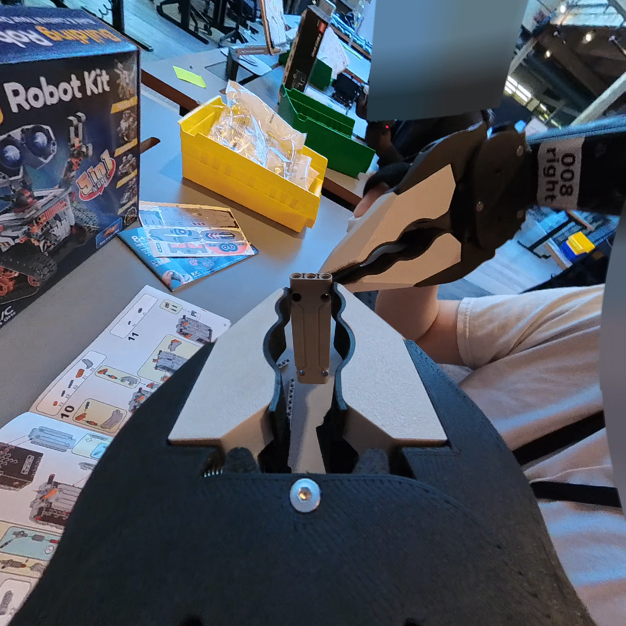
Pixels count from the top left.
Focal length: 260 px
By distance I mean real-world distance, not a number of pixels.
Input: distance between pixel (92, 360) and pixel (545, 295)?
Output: Roughly 57.3 cm.
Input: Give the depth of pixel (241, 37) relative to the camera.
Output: Roughly 357.8 cm.
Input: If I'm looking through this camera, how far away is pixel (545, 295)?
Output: Roughly 36.2 cm.
